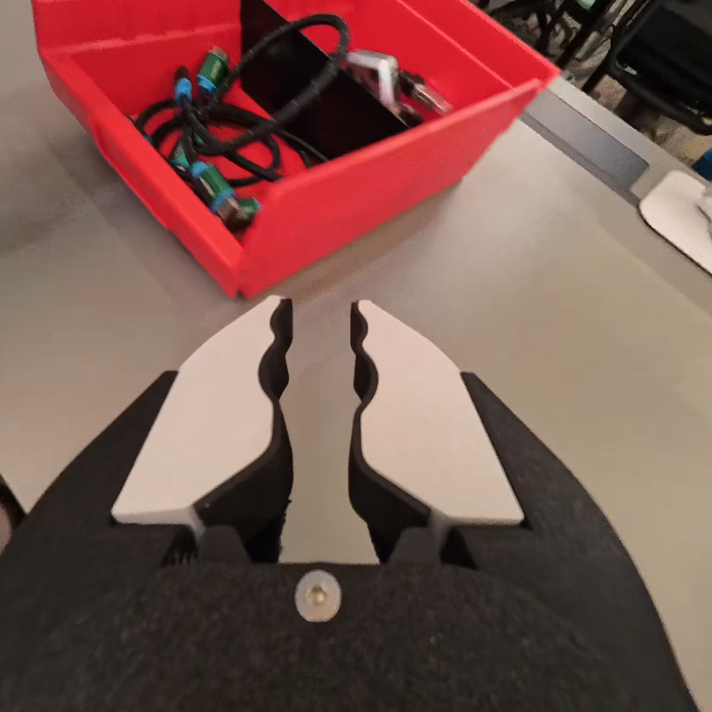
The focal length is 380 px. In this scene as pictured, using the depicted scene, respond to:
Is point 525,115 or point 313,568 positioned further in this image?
point 525,115

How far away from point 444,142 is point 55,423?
26.8 centimetres

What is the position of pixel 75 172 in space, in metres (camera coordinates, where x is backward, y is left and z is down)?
(-0.238, 0.196, -0.128)

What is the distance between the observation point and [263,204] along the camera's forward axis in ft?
0.50

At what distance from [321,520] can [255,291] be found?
139 mm

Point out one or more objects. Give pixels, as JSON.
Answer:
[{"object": "red bin", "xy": [384, 196]}]

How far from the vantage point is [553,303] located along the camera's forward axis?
0.33 metres

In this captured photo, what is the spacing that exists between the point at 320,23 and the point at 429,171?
11.9cm

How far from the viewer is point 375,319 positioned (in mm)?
114

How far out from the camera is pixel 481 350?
28.4 centimetres

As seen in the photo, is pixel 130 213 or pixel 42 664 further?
pixel 130 213

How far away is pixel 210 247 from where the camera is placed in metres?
0.19

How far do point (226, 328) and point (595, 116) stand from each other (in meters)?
0.64

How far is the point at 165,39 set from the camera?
247mm

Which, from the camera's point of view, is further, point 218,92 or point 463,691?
point 218,92

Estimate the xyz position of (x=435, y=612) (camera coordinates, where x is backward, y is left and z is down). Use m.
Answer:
(-0.051, -0.010, 0.032)

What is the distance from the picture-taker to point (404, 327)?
112 millimetres

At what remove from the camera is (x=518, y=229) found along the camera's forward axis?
0.36 metres
